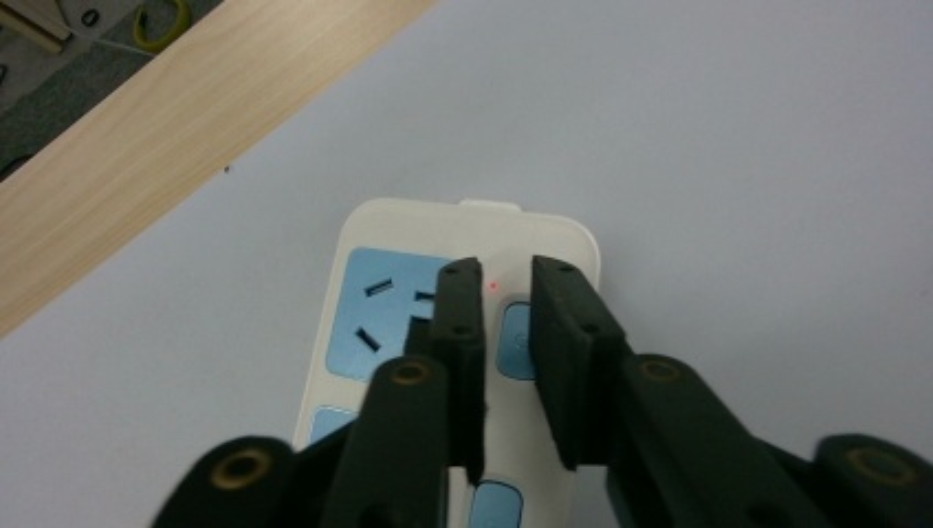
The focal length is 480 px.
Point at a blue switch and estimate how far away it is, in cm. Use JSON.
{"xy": [513, 359], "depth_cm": 11.5}
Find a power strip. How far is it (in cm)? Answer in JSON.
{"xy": [403, 236], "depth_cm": 12.9}
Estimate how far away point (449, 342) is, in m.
0.073
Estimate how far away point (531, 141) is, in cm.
15.9
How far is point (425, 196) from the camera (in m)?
0.163
